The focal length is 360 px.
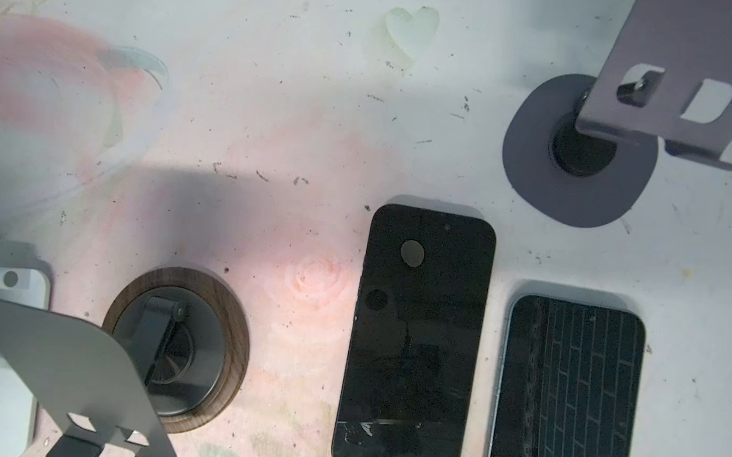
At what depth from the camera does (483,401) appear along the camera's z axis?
208 millimetres

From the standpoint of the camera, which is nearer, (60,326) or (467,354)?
(60,326)

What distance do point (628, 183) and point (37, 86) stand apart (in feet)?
1.276

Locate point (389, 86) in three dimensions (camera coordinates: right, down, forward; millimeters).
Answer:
(14, -82, 243)

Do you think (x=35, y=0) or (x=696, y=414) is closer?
(x=696, y=414)

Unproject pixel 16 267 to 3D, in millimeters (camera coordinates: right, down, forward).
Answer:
(-235, 24, 218)

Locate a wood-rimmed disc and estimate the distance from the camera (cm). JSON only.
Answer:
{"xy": [227, 325], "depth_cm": 20.4}

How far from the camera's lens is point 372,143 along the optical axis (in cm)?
23.6

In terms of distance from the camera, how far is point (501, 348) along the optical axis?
213 millimetres

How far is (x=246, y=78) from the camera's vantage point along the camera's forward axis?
244 millimetres

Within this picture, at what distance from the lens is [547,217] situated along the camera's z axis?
0.749 feet

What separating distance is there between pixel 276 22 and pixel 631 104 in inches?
8.06

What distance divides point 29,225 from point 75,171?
0.046m

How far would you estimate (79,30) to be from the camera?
0.250 meters

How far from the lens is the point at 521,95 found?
24.2cm

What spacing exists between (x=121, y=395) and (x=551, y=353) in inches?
8.56

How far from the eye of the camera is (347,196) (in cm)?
22.9

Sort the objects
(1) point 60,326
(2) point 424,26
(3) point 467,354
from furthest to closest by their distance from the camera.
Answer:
(2) point 424,26 → (3) point 467,354 → (1) point 60,326
